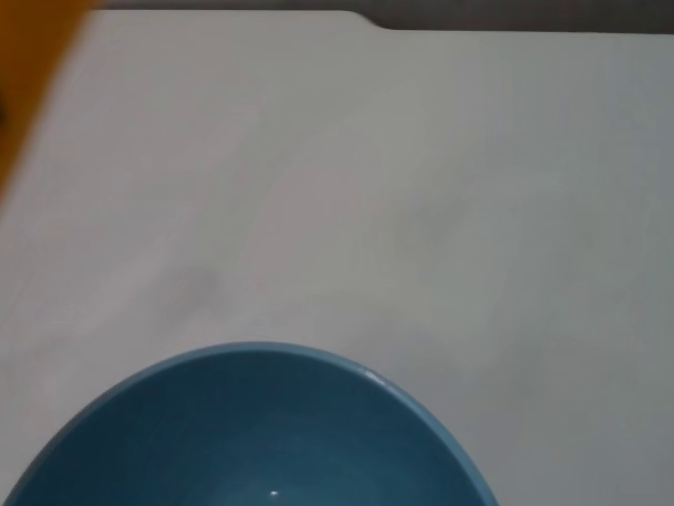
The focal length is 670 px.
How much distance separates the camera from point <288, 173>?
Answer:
0.434 m
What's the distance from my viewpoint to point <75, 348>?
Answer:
0.379 m
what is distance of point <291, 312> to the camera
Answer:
0.362 m
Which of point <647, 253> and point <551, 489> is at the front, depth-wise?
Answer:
Point <551, 489>
